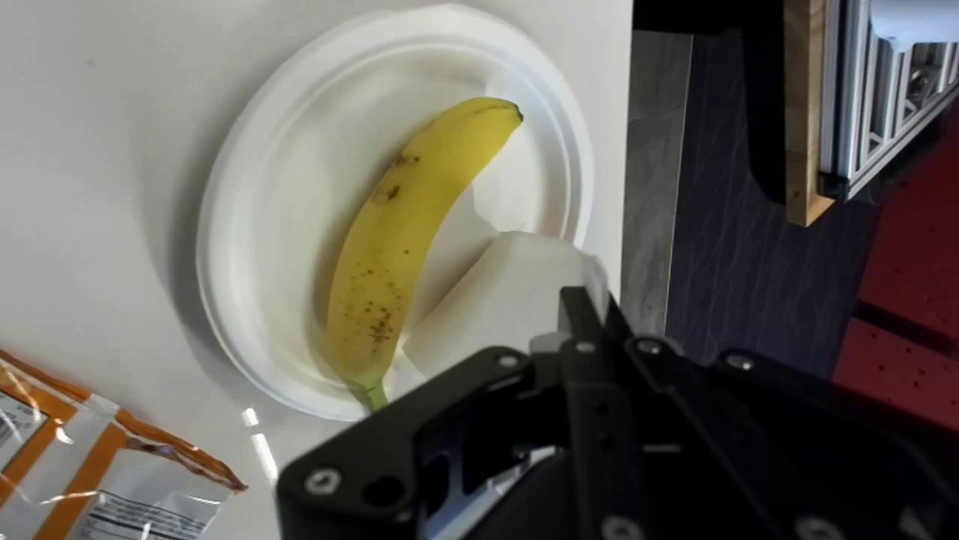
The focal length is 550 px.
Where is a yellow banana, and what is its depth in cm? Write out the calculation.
Location: (397, 232)
Edge pixels: (338, 377), (472, 99)
Size in pixels = sqrt((472 - 338)^2 + (377 - 99)^2) = 309 px
Actual size: about 15.9 cm
Depth = focal length * actual size / size in pixels = 550 * 15.9 / 309 = 28.3 cm
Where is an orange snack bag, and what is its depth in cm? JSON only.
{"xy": [113, 466], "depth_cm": 22.4}
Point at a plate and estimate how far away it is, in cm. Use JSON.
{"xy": [213, 247], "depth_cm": 23.3}
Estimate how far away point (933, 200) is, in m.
2.529
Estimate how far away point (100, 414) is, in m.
0.233
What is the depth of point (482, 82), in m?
0.285
